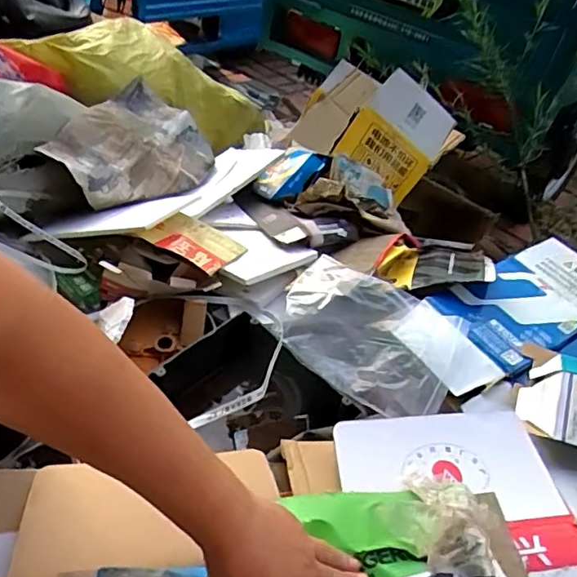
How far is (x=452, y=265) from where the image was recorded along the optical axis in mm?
988

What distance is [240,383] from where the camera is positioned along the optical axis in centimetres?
85.2

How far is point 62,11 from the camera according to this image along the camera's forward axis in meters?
1.54

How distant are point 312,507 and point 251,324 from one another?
1.100 feet

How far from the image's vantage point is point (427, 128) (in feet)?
4.16

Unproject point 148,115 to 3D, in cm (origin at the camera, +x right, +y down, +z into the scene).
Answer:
(-31.5, -38.9, 125.3)

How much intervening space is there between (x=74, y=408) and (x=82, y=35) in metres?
1.22

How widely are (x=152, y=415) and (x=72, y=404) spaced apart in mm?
55

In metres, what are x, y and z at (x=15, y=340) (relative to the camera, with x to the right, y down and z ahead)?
(-0.153, 0.029, 0.316)

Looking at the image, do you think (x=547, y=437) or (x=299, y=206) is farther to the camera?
(x=299, y=206)

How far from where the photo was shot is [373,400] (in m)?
0.83

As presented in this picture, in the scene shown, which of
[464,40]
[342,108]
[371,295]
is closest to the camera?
[371,295]

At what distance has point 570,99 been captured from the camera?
1.45 metres

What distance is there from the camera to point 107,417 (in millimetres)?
352

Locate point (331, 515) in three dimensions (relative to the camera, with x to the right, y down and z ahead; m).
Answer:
(0.043, 0.225, 0.561)

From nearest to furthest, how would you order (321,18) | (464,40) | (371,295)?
1. (371,295)
2. (464,40)
3. (321,18)

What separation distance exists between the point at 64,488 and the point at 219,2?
7.615 ft

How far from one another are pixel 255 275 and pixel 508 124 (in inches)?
30.33

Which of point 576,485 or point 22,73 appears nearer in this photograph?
point 576,485

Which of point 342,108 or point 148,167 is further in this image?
point 342,108

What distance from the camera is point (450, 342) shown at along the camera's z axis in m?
0.85

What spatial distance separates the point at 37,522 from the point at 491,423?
519 millimetres

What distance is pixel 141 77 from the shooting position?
4.234 ft
